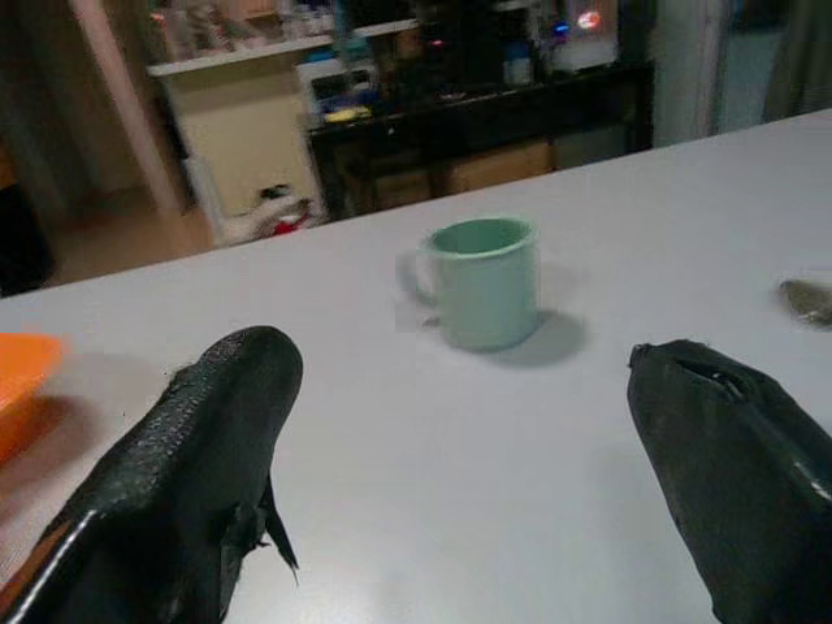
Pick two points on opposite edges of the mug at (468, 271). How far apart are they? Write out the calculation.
Real size ≈ 10.1 cm
Endpoints: (468, 221), (468, 349)
Size in pixels = 349 - 221 = 128 px
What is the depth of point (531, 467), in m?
0.29
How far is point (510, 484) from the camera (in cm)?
28.2
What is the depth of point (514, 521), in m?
0.26
